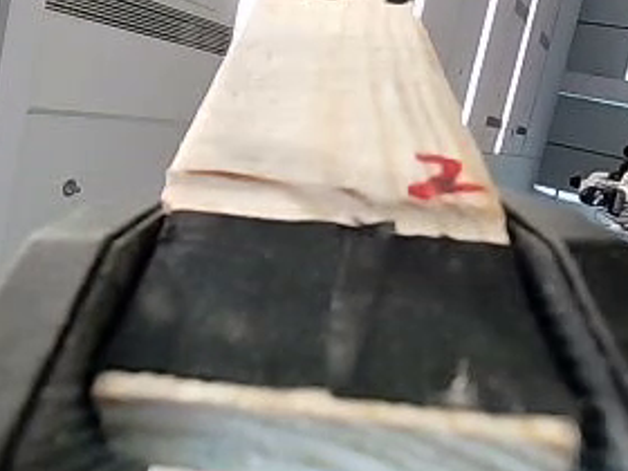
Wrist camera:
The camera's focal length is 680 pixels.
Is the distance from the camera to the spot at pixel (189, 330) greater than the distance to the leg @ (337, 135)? No
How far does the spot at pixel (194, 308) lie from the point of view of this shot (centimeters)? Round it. In this image, the depth of the spot at pixel (194, 308) is roughly 7 cm.
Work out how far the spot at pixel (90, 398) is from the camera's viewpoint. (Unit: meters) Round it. From where the picture was taken, the spot at pixel (90, 398) is about 0.07 m away.
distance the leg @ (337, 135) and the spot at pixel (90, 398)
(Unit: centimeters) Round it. The vector from the leg @ (337, 135) to the spot at pixel (90, 398) has a length of 5 cm.
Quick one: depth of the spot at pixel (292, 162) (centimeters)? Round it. The distance from the camera to the spot at pixel (292, 162) is 9 cm.
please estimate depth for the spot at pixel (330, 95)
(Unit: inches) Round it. The estimated depth of the spot at pixel (330, 95) from the camera is 4 in.
